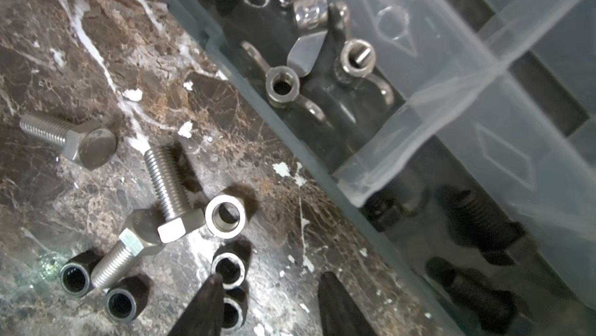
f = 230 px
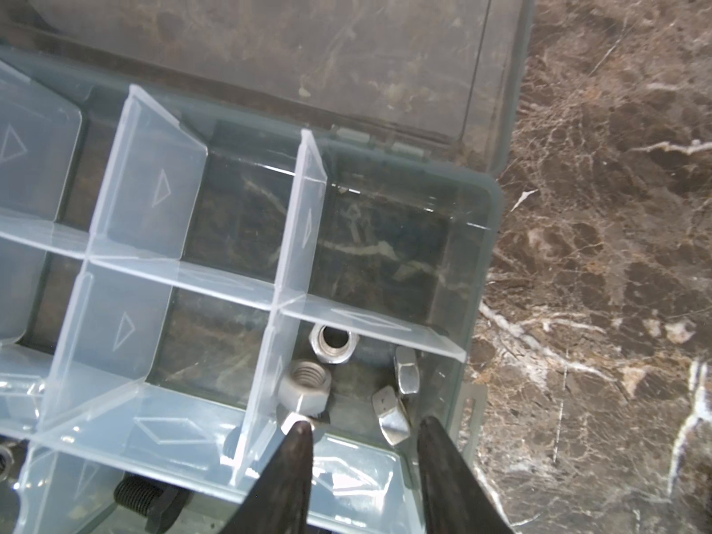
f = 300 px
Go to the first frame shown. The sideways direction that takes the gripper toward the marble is left.
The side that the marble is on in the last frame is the right.
